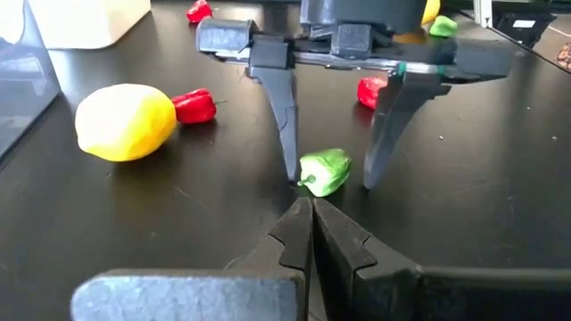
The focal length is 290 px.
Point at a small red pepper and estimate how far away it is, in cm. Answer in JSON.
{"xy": [194, 106], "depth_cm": 23.2}
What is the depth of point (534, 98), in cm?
32.0
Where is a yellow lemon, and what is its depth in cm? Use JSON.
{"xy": [126, 119], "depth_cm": 17.7}
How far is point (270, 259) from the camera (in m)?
0.06
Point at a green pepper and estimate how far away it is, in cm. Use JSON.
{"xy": [326, 164], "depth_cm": 18.5}
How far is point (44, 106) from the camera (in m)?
0.23
